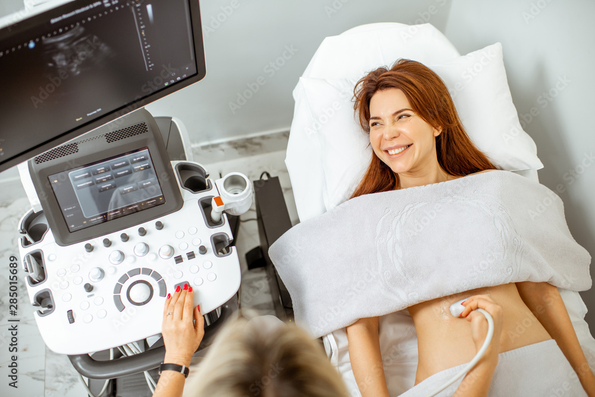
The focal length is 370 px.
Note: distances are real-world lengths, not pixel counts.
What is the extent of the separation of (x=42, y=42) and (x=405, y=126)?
3.13ft

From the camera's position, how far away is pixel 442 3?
1608 millimetres

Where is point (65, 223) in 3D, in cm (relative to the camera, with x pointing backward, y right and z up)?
(-100, -62, -7)

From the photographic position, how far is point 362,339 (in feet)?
3.60

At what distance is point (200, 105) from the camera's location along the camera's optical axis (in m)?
1.73

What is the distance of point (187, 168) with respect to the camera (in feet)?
3.87

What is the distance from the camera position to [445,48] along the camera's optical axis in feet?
4.69

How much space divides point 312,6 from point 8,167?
3.85 feet

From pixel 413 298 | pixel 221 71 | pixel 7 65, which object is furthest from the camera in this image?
pixel 221 71

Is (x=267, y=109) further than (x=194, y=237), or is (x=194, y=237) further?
(x=267, y=109)

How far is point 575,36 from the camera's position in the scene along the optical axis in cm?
113

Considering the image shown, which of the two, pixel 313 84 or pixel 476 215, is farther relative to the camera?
pixel 313 84

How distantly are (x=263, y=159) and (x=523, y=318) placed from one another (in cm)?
145

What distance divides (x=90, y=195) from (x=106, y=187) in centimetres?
4

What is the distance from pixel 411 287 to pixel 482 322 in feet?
0.66

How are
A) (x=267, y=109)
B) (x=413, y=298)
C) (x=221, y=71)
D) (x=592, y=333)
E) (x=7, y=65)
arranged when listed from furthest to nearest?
(x=267, y=109) > (x=221, y=71) > (x=592, y=333) > (x=413, y=298) > (x=7, y=65)

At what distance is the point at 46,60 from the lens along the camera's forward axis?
69 cm

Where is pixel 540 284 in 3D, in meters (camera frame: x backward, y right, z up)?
(-1.16, 0.76, -0.27)

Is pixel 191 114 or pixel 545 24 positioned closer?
pixel 545 24

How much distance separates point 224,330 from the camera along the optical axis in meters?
0.79

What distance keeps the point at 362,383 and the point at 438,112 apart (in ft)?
2.85

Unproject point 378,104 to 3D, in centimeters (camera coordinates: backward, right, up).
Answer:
(-122, 27, 31)

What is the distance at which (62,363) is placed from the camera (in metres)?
1.65
